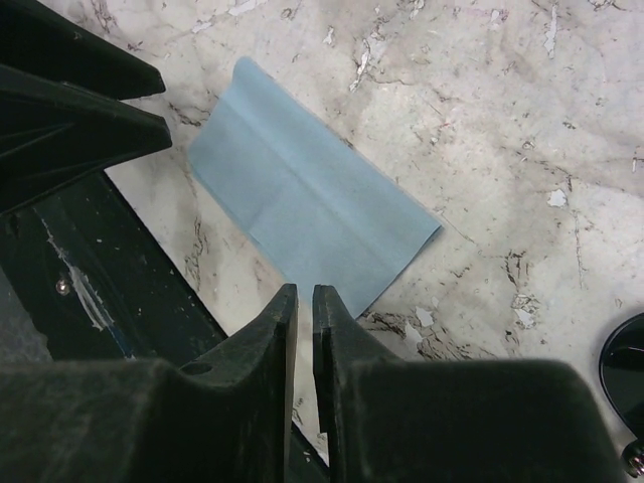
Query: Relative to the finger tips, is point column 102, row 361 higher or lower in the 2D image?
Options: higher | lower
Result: lower
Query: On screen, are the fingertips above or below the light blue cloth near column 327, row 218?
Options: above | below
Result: below
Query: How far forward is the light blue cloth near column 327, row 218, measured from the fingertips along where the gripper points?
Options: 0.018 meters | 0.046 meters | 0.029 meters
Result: 0.046 meters
